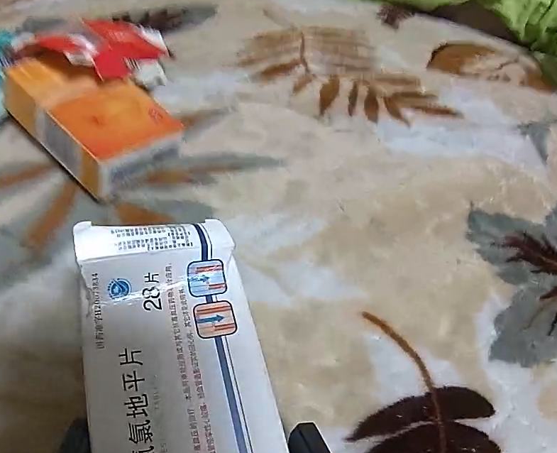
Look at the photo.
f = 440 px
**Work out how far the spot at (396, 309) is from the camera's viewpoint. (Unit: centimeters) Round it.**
The camera is 17 centimeters from the spot at (396, 309).

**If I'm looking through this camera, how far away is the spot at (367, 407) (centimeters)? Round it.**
14 centimeters from the camera.

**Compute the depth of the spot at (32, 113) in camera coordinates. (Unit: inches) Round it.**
Close to 7 inches.

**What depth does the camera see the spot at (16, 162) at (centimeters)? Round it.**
Roughly 20 centimeters.

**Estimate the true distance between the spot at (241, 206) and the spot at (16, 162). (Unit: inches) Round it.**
Around 5 inches, point to point.

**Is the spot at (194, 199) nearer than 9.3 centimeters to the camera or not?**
no

